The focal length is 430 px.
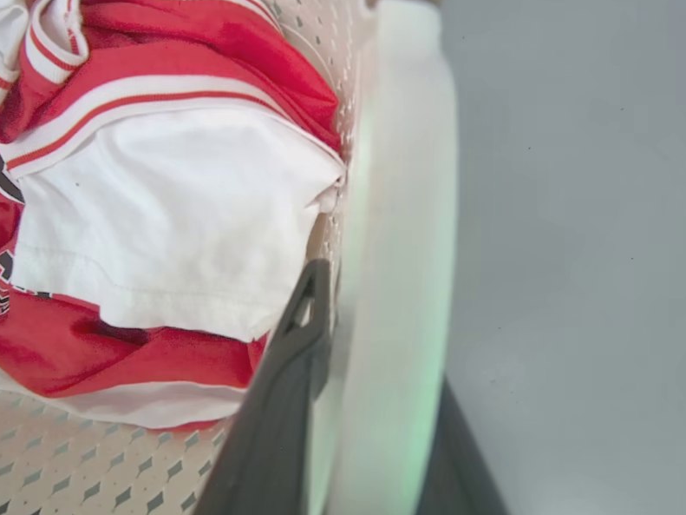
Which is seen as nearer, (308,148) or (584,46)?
(308,148)

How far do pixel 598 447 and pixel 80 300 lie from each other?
0.291 metres

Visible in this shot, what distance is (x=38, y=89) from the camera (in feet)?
0.586

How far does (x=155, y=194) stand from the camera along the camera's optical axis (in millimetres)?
183

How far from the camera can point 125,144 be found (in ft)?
0.590

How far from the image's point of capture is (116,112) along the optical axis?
17.6cm

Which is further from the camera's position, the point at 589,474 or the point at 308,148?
the point at 589,474

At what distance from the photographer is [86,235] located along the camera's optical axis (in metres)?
0.184

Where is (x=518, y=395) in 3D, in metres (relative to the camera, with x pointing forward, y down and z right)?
(0.255, 0.081, 0.103)

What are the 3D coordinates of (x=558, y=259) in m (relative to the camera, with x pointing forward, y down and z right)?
(0.246, 0.001, 0.123)

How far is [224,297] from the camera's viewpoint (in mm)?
185

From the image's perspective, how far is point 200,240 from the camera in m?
0.184

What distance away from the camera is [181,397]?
194mm

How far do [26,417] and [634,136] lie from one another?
0.349 m

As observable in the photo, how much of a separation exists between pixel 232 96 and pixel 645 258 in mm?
238

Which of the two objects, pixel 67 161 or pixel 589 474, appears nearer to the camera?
pixel 67 161

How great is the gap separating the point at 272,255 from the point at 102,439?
0.119m

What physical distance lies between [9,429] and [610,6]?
14.93 inches

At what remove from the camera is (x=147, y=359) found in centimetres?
19.1

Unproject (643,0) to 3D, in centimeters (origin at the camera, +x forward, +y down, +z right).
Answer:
(23.3, -14.5, 17.0)

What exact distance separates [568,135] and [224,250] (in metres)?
0.199
